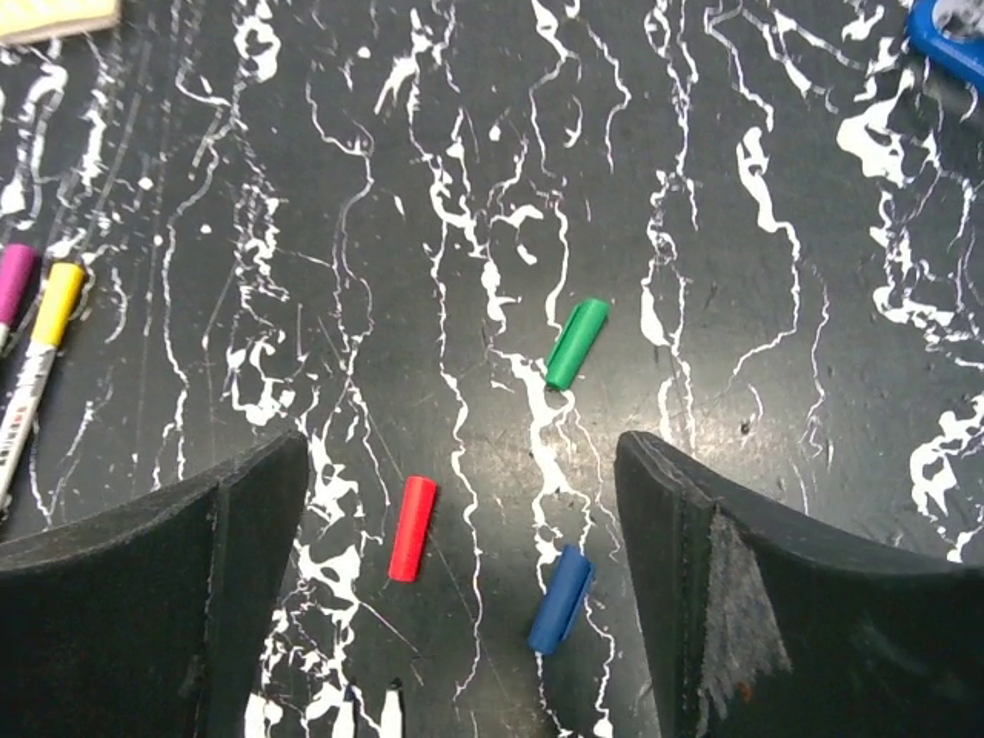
**Which way along the left-right axis of the frame is the green cap near (578, 334) from the hand?
a. right
b. left**
a.

**Will moving the gripper forward by 2.1 inches overshoot the green cap near (578, 334) at the fingertips?
a. No
b. Yes**
a.

**To reach the green cap near (578, 334) in this image, which way should the blue cap near (572, 575) go vertically?
a. up
b. down**
a.

**From the red cap near (422, 491), is the gripper toward the left or right edge of the image?
a. right
b. left**
a.

